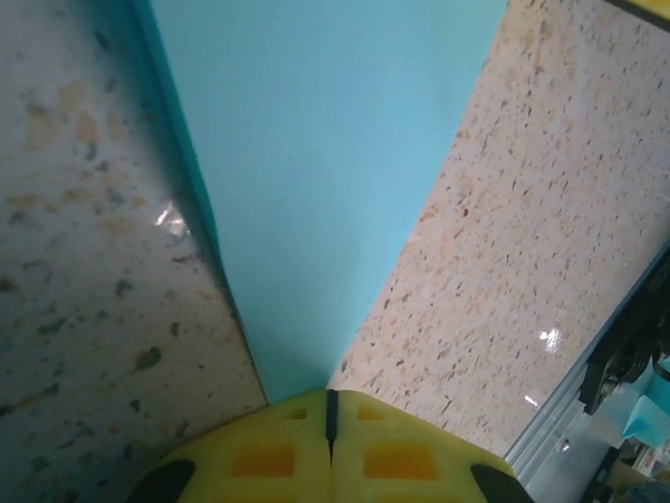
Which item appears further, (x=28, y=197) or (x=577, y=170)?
(x=577, y=170)

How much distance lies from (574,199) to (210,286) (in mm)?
139

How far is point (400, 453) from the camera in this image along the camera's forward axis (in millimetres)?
71

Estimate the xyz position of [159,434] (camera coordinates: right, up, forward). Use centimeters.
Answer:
(-2.8, -2.9, 6.7)

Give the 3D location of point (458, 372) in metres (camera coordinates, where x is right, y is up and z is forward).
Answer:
(0.040, -0.039, 0.140)

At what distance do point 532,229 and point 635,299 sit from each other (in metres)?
0.227

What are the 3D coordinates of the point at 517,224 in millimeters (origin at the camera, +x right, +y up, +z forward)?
(54, 8, 129)

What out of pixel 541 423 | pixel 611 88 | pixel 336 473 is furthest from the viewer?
pixel 541 423

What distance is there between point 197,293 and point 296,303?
0.064 feet

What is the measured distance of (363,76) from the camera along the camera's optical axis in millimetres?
68

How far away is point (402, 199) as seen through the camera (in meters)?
0.086

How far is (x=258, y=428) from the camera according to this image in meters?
0.073

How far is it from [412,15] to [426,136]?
2.2cm

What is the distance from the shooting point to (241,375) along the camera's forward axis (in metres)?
0.074

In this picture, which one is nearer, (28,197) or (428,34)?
(28,197)

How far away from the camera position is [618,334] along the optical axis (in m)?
0.289

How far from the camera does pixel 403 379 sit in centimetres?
11.6

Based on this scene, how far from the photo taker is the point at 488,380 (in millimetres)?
163

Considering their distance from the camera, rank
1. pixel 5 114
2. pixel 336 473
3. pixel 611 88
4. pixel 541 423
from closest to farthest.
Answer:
pixel 5 114
pixel 336 473
pixel 611 88
pixel 541 423

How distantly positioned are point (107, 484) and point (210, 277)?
0.035 m

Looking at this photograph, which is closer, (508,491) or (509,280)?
(508,491)

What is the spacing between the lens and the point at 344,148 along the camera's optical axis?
7.1cm

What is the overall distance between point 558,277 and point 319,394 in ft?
0.425
